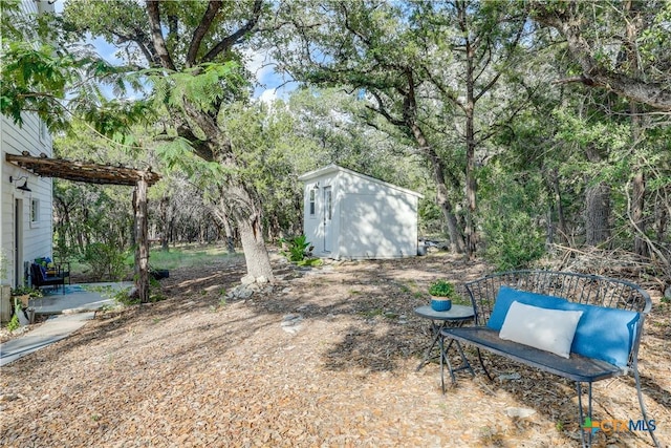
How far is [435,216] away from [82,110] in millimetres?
18833

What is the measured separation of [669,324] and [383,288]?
4.34 metres

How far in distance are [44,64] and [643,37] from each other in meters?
6.31

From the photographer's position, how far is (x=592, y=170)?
5.82 meters

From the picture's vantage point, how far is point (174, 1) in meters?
8.07

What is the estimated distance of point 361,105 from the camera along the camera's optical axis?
685 inches

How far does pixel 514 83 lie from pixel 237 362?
35.2 feet

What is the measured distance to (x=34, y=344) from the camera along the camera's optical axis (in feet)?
16.9

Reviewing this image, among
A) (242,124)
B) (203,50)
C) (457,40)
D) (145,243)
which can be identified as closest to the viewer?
(145,243)

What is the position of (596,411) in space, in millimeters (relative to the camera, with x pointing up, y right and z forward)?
(-1381, 1917, 2992)

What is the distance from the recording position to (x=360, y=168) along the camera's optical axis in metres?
20.7

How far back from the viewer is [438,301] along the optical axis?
12.7 ft

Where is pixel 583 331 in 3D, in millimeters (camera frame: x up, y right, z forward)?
(-795, 1843, 3023)

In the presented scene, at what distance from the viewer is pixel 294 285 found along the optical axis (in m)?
8.46

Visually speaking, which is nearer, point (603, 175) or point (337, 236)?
point (603, 175)

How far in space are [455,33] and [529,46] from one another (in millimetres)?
1841

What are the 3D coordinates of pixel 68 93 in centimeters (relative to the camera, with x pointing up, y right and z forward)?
(157, -321, 490)

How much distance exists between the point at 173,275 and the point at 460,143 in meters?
10.3

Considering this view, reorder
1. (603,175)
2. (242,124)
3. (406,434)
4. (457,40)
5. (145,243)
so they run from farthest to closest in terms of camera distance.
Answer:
(242,124)
(457,40)
(145,243)
(603,175)
(406,434)

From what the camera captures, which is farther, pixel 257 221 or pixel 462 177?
pixel 462 177

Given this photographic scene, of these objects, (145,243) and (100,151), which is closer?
(145,243)

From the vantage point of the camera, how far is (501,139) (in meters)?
11.8

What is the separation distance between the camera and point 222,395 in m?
3.42
